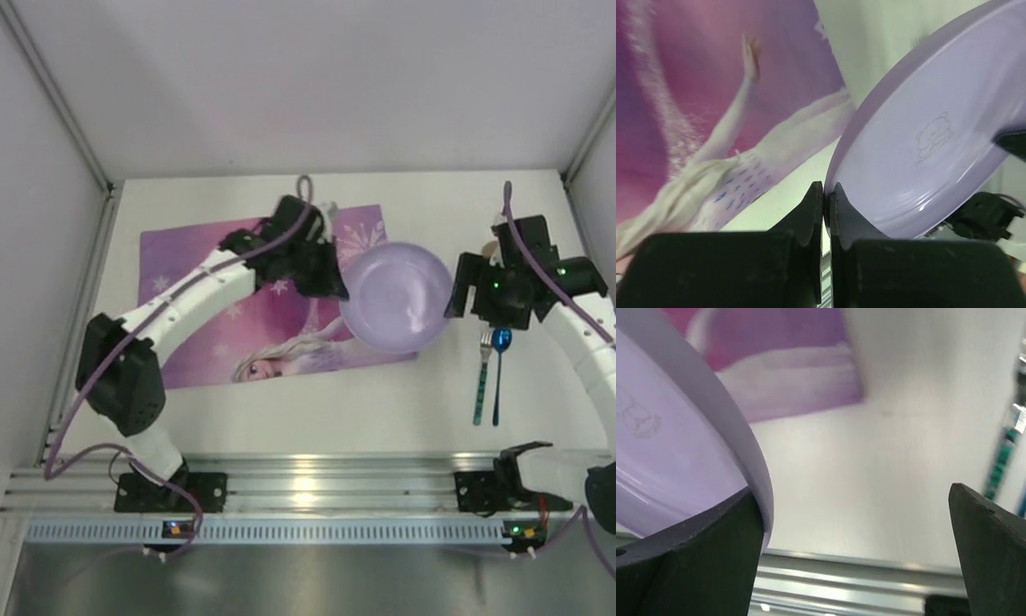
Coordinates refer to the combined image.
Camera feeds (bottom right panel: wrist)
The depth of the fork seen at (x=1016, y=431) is 29.3 centimeters.
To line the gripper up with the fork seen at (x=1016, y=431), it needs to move 13.1 centimeters to the right.
